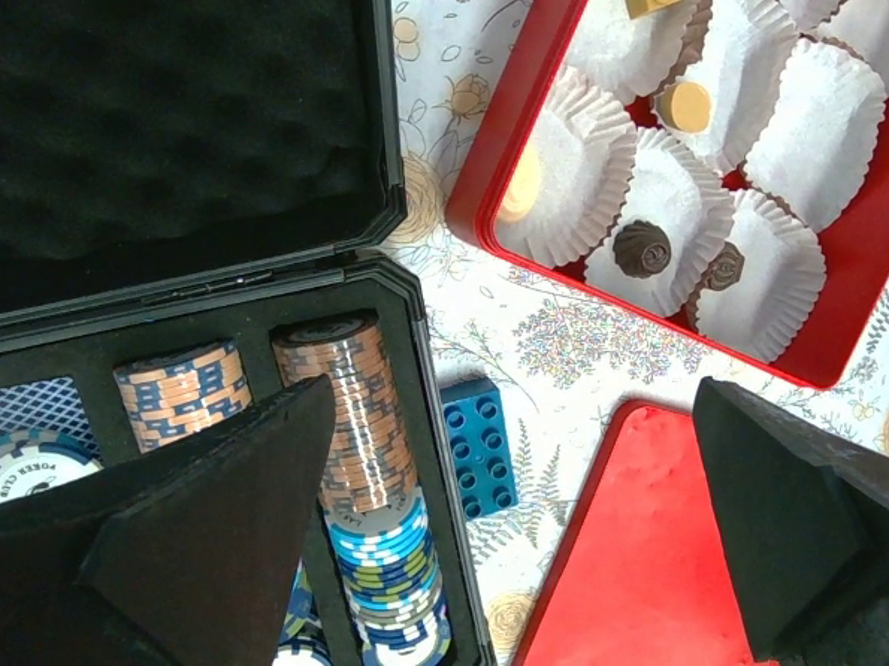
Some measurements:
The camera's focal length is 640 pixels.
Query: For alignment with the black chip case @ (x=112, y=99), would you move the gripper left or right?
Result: left
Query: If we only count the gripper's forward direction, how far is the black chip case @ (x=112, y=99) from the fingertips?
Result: 8.1 cm
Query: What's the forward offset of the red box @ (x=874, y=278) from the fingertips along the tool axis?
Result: 13.5 cm
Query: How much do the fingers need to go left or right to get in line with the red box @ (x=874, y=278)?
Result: right 17.5 cm
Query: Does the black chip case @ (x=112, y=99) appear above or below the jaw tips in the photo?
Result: above
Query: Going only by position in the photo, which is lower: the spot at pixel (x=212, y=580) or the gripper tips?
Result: the spot at pixel (x=212, y=580)
